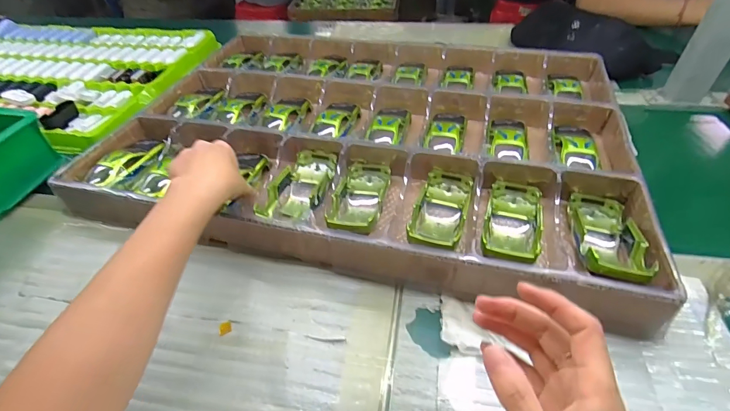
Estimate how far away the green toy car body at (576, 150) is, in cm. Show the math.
Endpoints: (555, 147), (596, 147)
Real span ≈ 5.1 cm
Apparent span = 596 − 555 = 41 px
Focal length ≈ 380 px
Depth = focal length × real span / apparent span = 380 × 5.1 / 41 = 47.3 cm
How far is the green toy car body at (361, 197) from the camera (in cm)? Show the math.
Endpoints: (367, 162), (347, 230)
Real span ≈ 7.9 cm
Apparent span = √((367 − 347)² + (230 − 162)²) = 71 px
Depth = focal length × real span / apparent span = 380 × 7.9 / 71 = 42.3 cm
